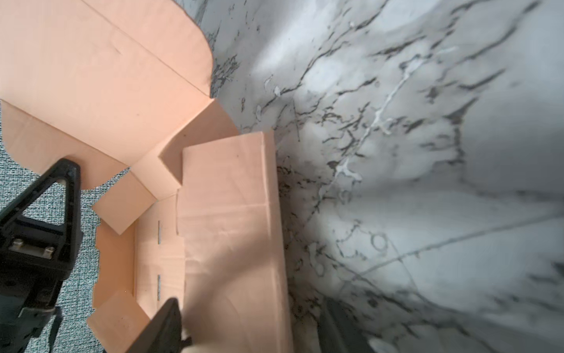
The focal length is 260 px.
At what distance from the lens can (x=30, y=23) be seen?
0.093 m

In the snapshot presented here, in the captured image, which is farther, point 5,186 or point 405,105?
point 5,186

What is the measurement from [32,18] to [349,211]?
0.140 meters

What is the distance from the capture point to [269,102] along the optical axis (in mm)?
140

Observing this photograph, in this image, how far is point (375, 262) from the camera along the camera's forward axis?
8.8 cm

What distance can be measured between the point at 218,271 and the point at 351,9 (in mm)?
103

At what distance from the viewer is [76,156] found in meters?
0.189

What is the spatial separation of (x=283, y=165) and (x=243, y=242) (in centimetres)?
4.6

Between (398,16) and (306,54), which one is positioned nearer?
(398,16)

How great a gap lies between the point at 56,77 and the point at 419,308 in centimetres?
17.8

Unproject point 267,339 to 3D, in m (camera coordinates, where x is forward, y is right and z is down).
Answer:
(0.086, -0.005, 0.049)

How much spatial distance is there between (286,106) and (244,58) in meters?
0.061

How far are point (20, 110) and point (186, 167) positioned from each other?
0.150 m

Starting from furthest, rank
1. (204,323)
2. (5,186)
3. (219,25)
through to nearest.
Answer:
(5,186) → (219,25) → (204,323)

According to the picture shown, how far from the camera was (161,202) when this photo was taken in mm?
208

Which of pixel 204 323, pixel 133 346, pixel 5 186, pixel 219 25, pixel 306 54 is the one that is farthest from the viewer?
pixel 5 186

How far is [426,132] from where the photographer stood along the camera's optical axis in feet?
0.253

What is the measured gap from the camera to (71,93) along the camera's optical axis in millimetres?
131

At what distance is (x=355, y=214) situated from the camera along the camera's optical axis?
9.4cm

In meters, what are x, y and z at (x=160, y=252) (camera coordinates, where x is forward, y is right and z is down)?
(0.200, -0.096, 0.055)

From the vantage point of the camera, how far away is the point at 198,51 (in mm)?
105

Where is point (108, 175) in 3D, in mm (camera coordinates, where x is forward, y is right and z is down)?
(206, -146, -1)

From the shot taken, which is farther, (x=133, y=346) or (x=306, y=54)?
(x=306, y=54)
